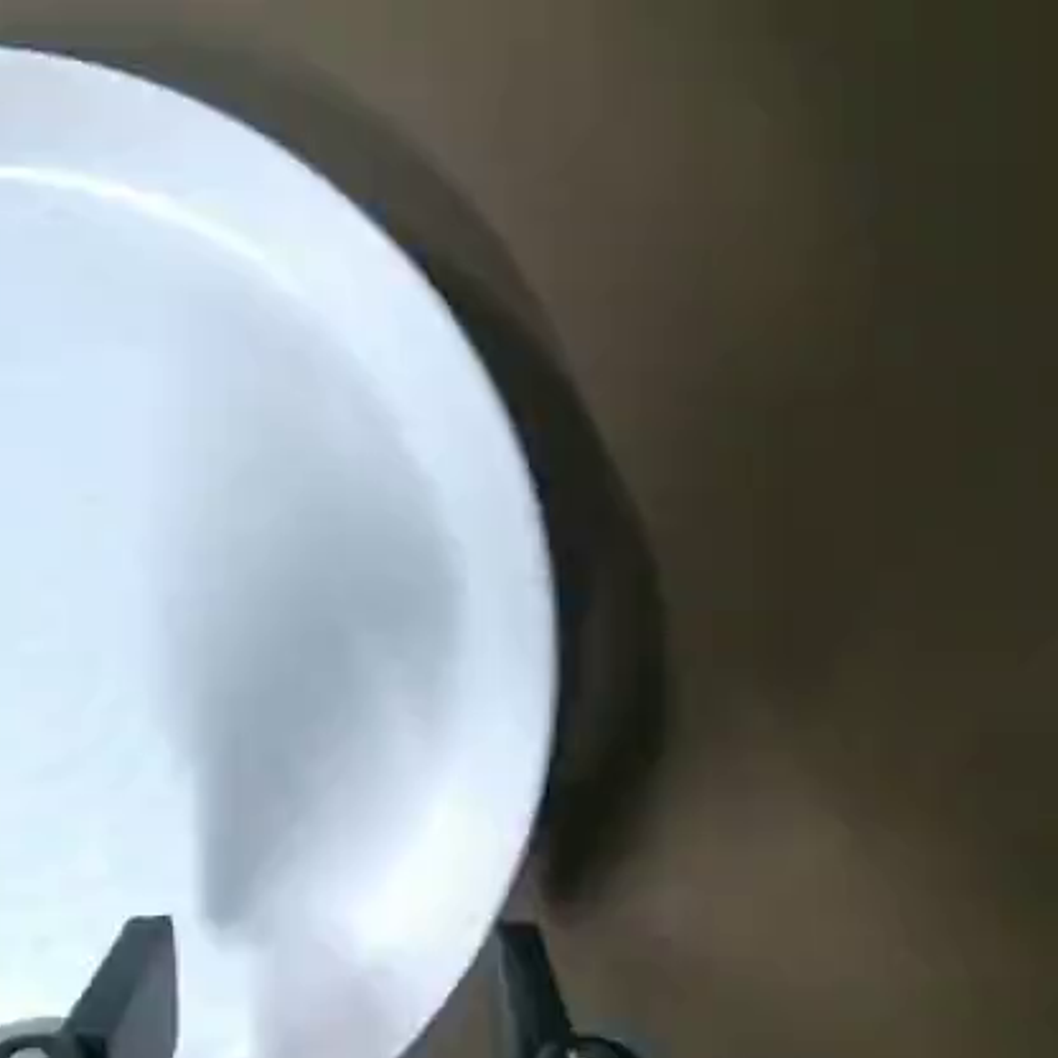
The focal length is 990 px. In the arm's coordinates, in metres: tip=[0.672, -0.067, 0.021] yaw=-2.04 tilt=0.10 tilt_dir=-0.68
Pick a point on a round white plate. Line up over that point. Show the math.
Round white plate: at (8, 583)
Spot straight below the gripper: (337, 948)
Gap right in the image ≈ -0.054 m
Gap up in the image ≈ 0.060 m
Image right, in the arm's axes = (cos(yaw), sin(yaw)) = (cos(-2.04), sin(-2.04)) = (-0.452, -0.892)
Image up, in the arm's axes = (-sin(yaw), cos(yaw)) = (0.892, -0.452)
Move = gap right × image right + gap up × image up = -0.054 × (-0.452, -0.892) + 0.060 × (0.892, -0.452) = (0.078, 0.021) m
Goal = tip + move = (0.672, -0.067) + (0.078, 0.021) = (0.750, -0.046) m
Length of the move = √(0.078² + 0.021²) = 0.081 m
Lined up before moving (within 0.02 m)? 0.081 ≥ 0.02, so no
